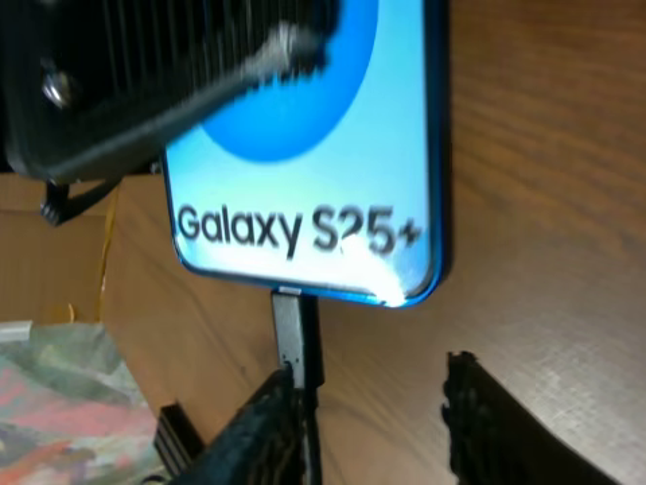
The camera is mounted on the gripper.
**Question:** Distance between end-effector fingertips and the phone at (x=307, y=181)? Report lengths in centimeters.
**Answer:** 4.8

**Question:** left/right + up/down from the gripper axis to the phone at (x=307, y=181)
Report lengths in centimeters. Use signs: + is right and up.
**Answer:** (-1.0, 4.6)

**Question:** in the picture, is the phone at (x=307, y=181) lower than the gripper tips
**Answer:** no

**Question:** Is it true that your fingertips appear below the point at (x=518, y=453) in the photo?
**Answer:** no

